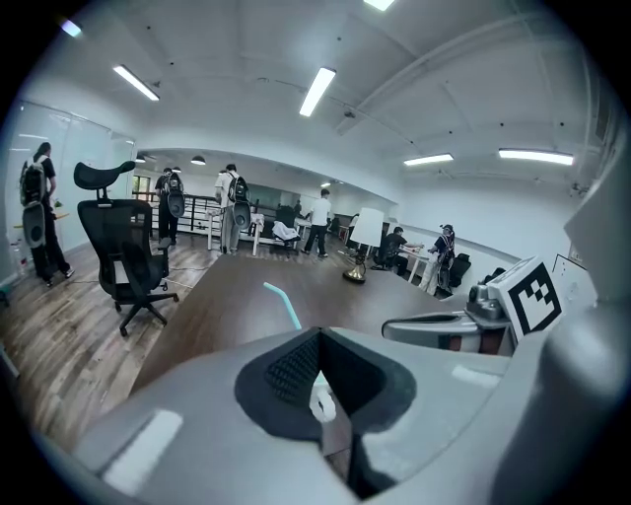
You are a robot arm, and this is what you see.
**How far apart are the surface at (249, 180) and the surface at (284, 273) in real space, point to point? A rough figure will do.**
4.5 m

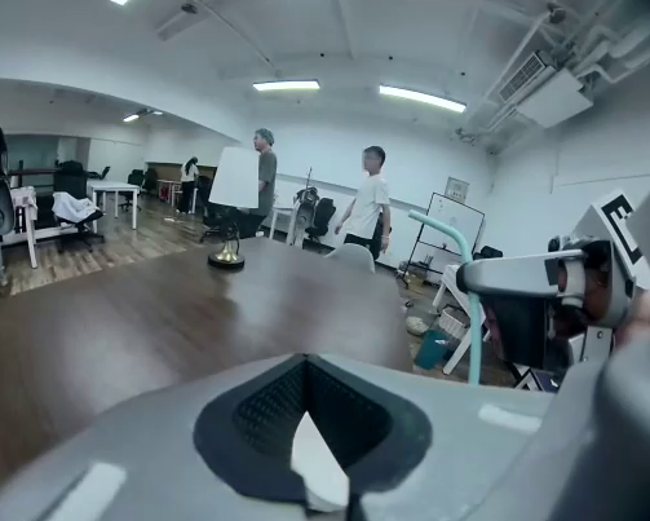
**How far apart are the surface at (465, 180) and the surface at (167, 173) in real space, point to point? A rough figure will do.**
6.7 m

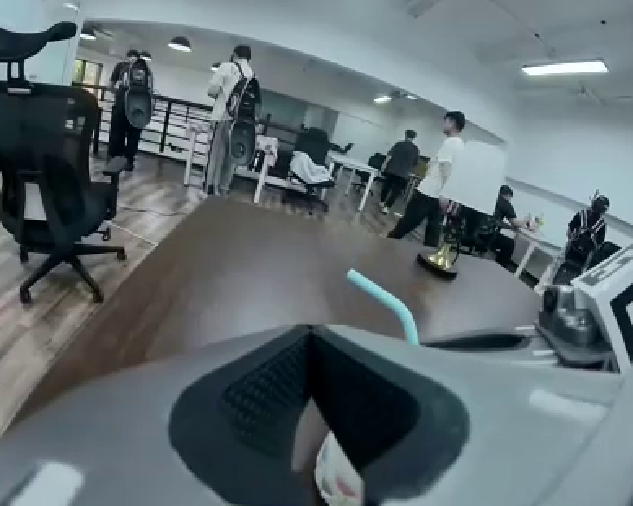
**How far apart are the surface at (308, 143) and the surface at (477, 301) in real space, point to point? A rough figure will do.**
3.0 m

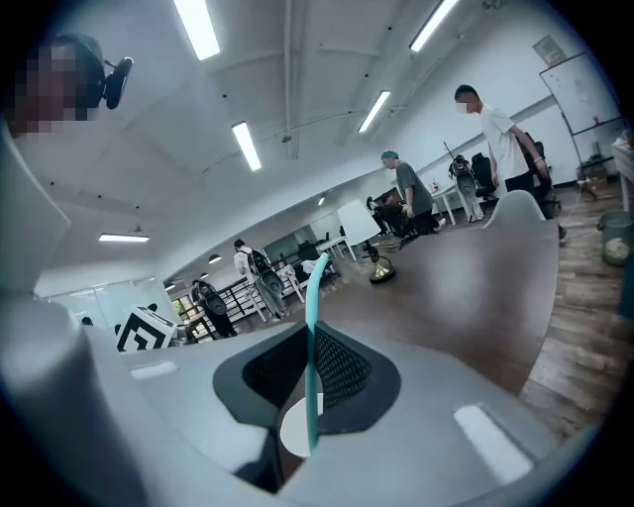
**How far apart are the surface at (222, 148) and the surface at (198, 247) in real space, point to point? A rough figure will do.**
2.6 m

